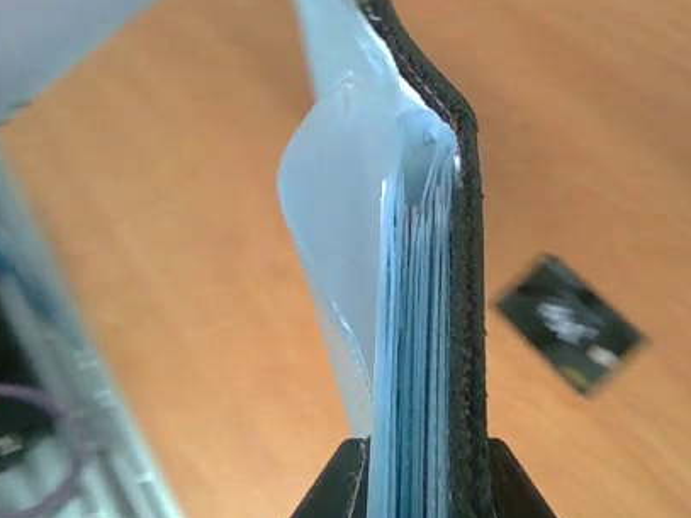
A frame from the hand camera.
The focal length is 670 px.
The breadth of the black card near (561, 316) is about 5.0 cm.
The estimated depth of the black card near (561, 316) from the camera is 42.1 cm.
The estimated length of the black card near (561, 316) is 8.0 cm.
